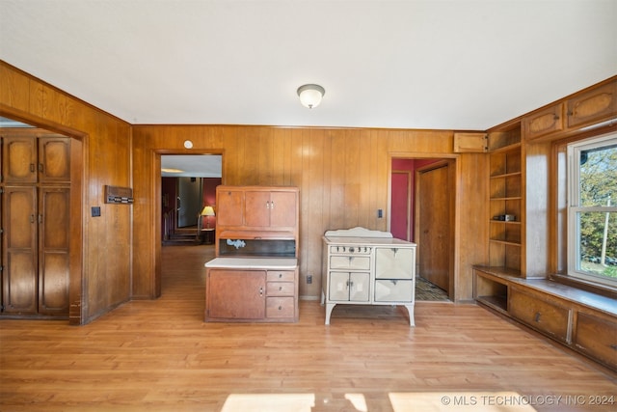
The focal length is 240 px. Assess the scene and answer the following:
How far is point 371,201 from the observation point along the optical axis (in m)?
3.47

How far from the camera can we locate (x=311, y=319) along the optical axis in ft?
9.27

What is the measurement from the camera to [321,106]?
2.76m

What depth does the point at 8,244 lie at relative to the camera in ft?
9.00

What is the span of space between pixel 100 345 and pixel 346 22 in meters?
3.40

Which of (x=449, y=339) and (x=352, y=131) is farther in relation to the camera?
(x=352, y=131)

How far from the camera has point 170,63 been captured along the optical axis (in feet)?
6.38

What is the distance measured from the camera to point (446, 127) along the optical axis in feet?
11.1

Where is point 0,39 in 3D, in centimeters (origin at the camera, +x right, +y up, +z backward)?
(-212, 115, -165)

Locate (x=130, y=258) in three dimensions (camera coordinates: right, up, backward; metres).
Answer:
(-2.52, -0.74, -3.39)

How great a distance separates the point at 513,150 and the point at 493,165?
0.29m

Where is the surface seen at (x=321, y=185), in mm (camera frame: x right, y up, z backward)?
(187, 292, -3453)

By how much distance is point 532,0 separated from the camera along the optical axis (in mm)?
1345

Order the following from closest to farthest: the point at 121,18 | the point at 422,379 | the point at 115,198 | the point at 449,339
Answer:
the point at 121,18, the point at 422,379, the point at 449,339, the point at 115,198

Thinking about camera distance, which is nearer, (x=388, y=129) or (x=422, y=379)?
(x=422, y=379)

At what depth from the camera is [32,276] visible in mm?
2777

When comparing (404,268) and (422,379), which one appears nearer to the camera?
(422,379)

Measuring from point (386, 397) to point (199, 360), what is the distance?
1.54m

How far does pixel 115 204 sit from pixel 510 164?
5393 millimetres

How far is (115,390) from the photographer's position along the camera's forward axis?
1735 millimetres

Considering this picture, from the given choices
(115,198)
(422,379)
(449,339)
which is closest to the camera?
(422,379)

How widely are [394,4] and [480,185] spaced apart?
9.95ft

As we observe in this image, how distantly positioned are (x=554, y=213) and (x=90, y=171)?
5419mm
